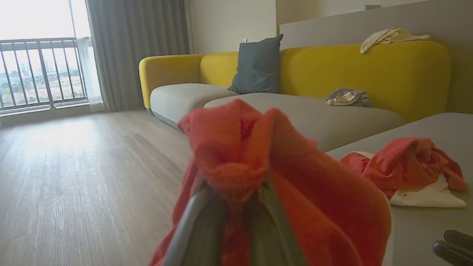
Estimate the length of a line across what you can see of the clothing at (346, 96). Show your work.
Physical span ≈ 18.3 cm
Opposite edges: (328, 96), (368, 97)
Span in the image = √((368 - 328)² + (97 - 96)²) = 40 px
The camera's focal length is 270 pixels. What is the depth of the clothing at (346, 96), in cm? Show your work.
Depth = focal length · physical span / span in the image = 270 · 18.3 / 40 = 123.5 cm
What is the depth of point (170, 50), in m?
3.436
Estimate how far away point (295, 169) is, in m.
0.102
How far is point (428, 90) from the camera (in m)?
1.160
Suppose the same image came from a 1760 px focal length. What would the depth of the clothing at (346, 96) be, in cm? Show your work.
Depth = focal length · physical span / span in the image = 1760 · 18.3 / 40 = 805.2 cm
